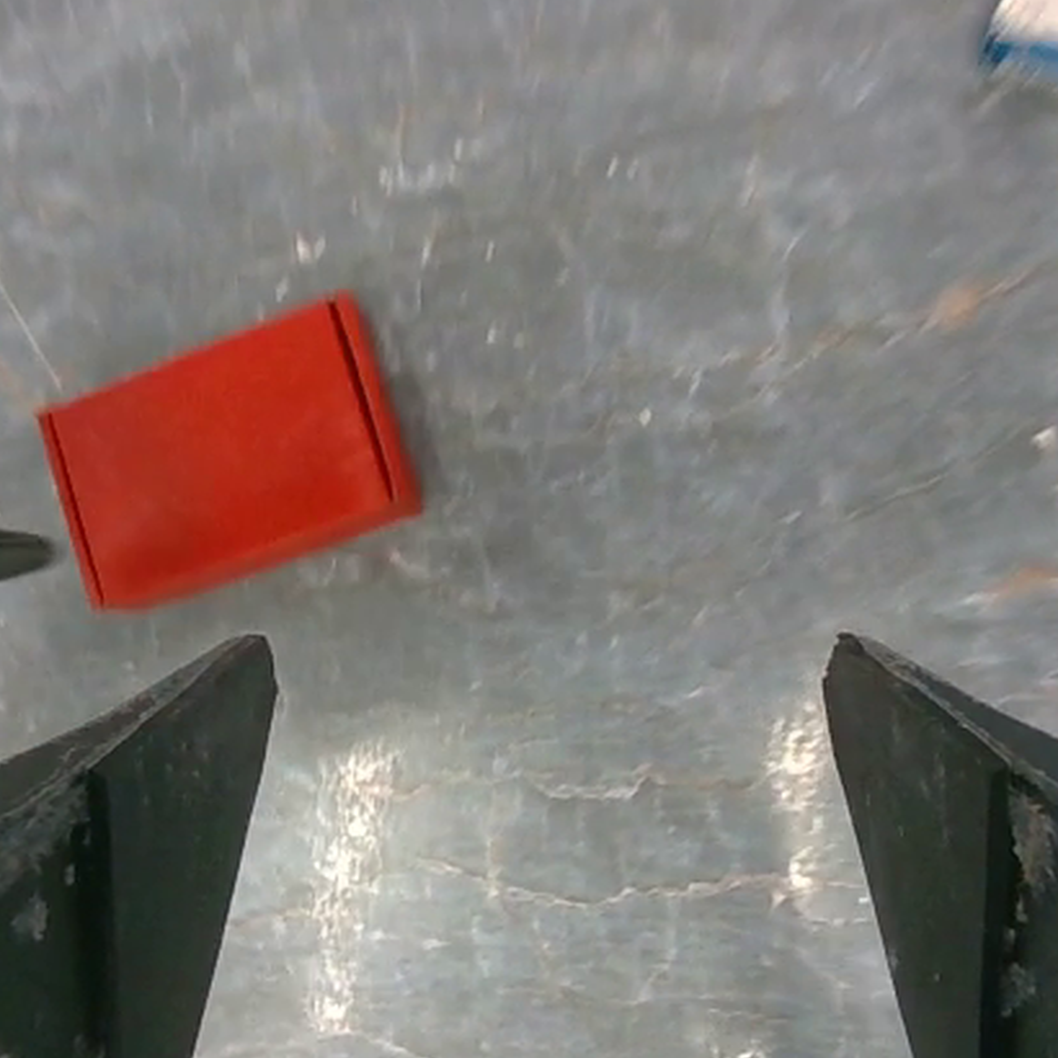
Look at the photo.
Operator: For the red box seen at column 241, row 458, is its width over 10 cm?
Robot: No.
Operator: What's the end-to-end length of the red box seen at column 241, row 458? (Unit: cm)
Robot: 13.1
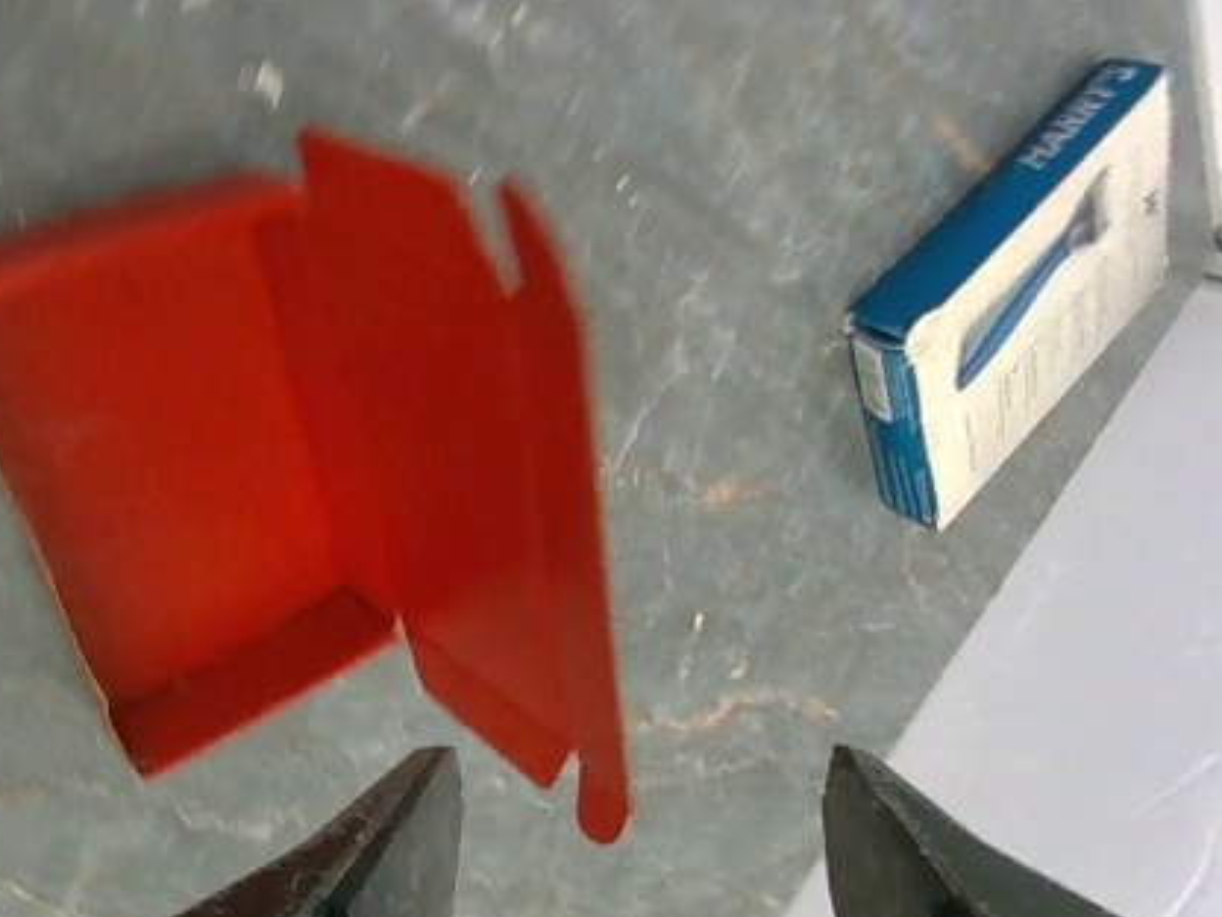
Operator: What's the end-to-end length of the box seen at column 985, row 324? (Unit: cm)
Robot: 20.0
